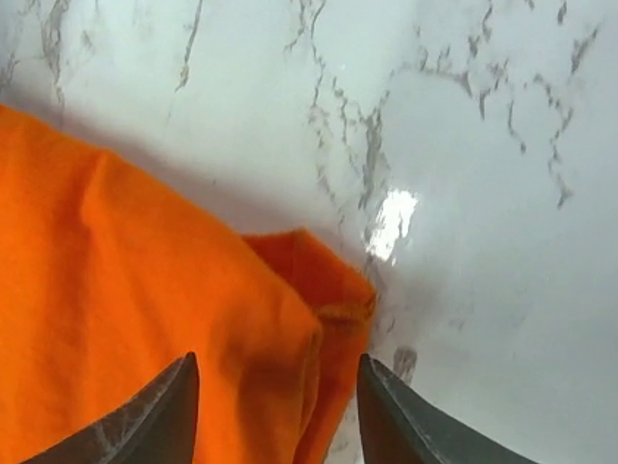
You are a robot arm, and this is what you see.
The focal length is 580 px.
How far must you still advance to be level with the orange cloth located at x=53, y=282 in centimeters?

5.1

